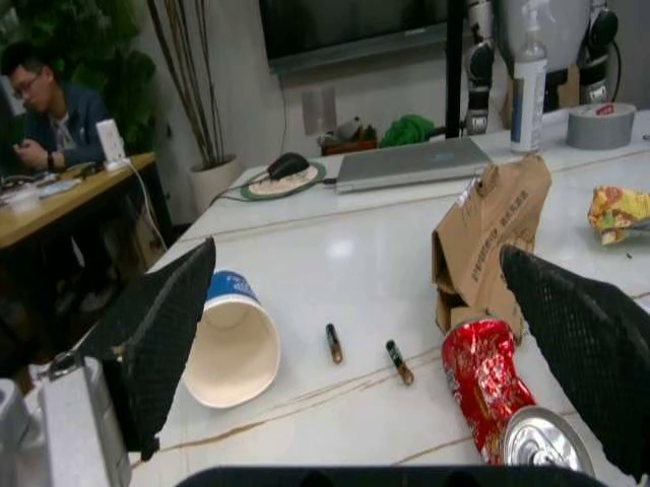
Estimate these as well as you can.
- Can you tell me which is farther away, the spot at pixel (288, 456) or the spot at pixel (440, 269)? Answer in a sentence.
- The spot at pixel (440, 269) is further away.
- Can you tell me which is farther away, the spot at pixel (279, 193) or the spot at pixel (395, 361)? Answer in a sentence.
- The spot at pixel (279, 193) is further away.
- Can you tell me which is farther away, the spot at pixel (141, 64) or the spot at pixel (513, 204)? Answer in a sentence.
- The spot at pixel (141, 64) is further away.
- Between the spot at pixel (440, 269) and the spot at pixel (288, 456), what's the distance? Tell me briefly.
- Just about 197 millimeters.
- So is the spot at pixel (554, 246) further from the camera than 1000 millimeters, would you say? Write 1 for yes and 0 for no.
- 0
